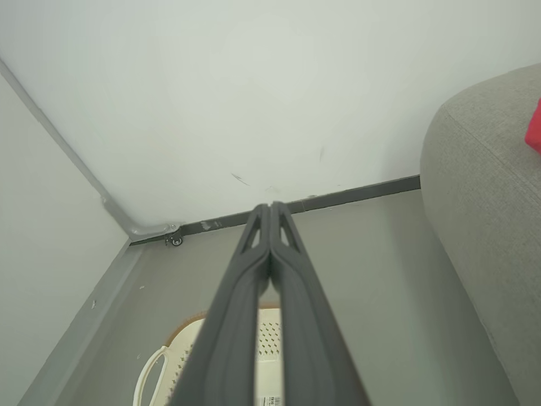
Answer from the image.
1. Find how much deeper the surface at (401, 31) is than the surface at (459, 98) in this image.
5.8 in, approximately.
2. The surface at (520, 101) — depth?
14.3 in, roughly.
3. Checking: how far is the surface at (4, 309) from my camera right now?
Depth: 24.5 in.
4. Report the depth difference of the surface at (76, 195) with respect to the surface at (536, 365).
The surface at (76, 195) sits 25.4 in further back.
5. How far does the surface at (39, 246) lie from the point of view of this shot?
The depth is 29.3 in.
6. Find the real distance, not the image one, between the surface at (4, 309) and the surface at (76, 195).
Close to 15.6 in.
